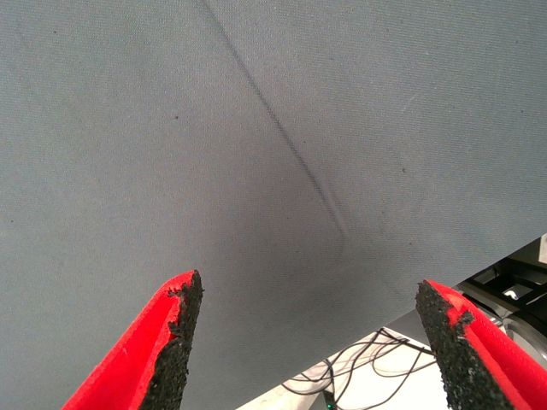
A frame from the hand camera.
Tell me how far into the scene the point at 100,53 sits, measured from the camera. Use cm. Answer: 16 cm, roughly.
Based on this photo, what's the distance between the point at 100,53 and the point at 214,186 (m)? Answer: Roughly 0.09 m in a straight line.
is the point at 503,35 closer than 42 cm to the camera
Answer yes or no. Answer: Yes.
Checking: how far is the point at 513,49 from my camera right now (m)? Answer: I'd say 0.18 m.
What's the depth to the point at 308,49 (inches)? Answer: Somewhere near 7 in.
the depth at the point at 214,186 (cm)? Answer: About 19 cm from the camera.
